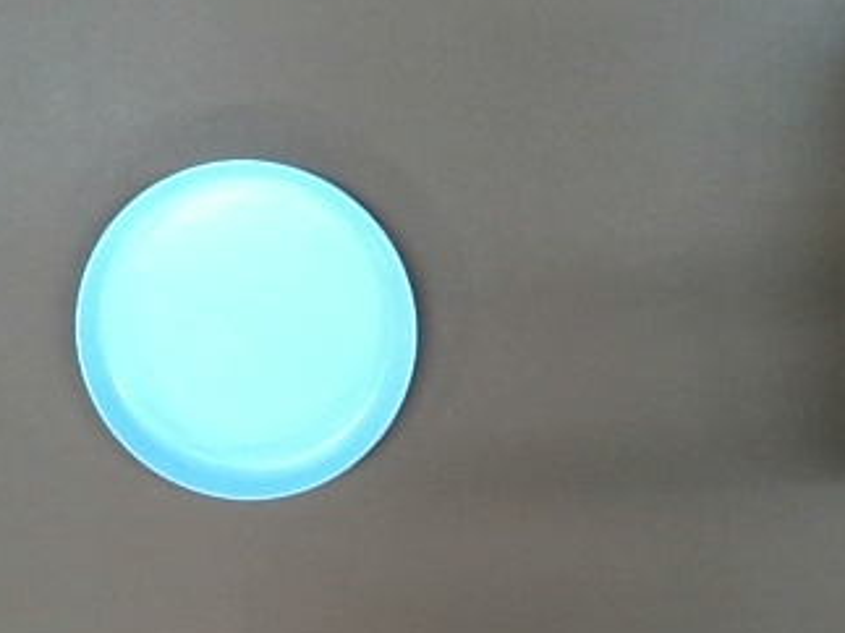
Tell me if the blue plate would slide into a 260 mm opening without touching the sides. Yep
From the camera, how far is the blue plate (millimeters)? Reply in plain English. 565 mm, roughly.
